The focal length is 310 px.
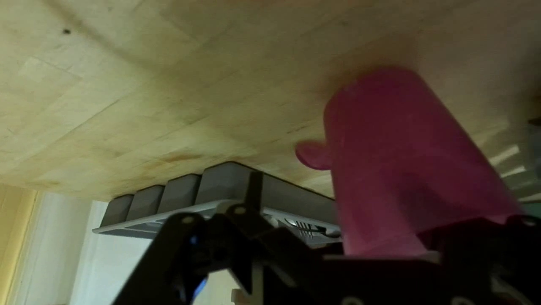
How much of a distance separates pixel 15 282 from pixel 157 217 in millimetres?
1213

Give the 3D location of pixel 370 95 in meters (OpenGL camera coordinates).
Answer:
(0.048, 0.029, -0.152)

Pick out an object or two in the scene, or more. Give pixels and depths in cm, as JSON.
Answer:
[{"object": "cup", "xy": [393, 169], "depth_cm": 13.2}, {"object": "purple spoon", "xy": [312, 154], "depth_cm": 25.8}]

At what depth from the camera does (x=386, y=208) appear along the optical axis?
127 mm

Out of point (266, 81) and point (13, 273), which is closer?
point (266, 81)

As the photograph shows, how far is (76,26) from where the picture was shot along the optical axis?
0.421ft

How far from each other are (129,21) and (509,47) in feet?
0.540

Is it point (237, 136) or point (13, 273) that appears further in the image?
point (13, 273)

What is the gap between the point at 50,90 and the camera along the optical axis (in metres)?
0.172

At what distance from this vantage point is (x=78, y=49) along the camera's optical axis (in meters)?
0.141

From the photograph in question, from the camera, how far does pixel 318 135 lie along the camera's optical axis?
22.8cm

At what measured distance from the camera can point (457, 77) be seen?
160 mm

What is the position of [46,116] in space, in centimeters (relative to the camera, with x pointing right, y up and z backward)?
(-14.6, 2.4, -20.1)

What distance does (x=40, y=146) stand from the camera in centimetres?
24.8

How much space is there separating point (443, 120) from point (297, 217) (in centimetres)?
22.1

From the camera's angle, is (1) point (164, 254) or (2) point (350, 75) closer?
(1) point (164, 254)

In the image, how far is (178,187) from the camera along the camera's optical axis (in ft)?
1.026

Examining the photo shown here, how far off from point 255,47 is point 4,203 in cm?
167.4
